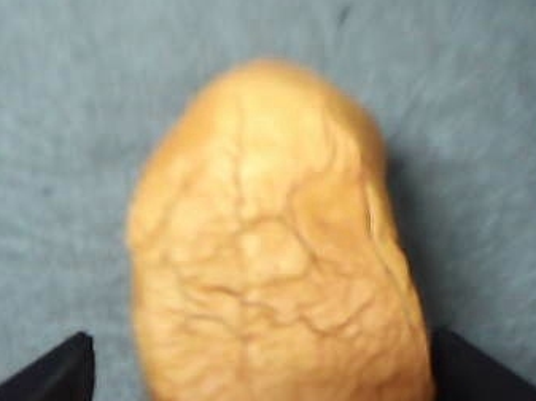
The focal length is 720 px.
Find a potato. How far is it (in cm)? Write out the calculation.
Pixel: (280, 312)
Edges: (135, 347), (416, 290)
Size in pixels = √((416 − 135)² + (347 − 290)²) = 287 px
True size ≈ 4.5 cm
Distance = focal length × true size / size in pixels = 720 × 4.5 / 287 = 11.3 cm
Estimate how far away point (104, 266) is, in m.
0.159
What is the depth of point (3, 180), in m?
0.164
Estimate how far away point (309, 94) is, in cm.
11.8
